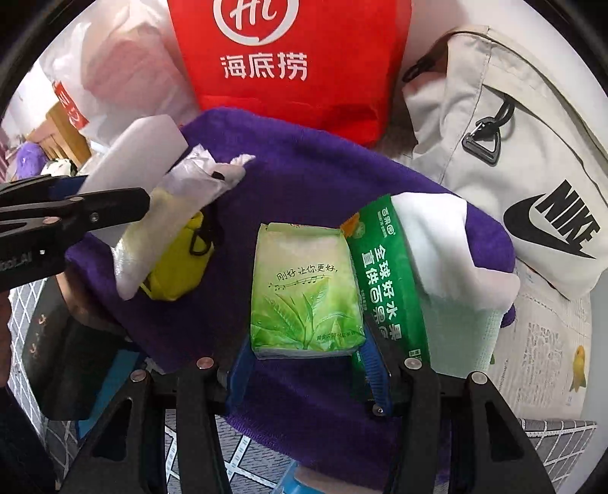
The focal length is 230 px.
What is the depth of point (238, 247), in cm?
17.1
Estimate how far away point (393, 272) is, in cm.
12.6
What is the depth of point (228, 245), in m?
0.172
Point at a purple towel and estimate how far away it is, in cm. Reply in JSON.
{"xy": [307, 177], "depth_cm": 19.9}
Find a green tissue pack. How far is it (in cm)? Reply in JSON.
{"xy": [304, 295], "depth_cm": 11.1}
